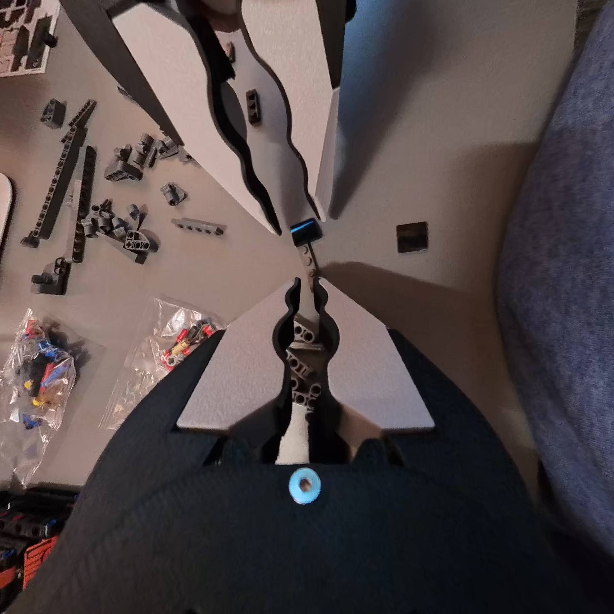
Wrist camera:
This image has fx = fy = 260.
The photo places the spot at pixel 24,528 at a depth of 7 in.
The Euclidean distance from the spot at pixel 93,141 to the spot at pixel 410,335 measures 12 in.
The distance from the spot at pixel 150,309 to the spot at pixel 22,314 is 5 in.
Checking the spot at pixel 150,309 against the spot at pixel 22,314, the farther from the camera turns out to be the spot at pixel 22,314.
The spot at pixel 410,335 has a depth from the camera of 6 in.
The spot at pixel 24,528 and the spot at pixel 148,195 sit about 10 in from each other.
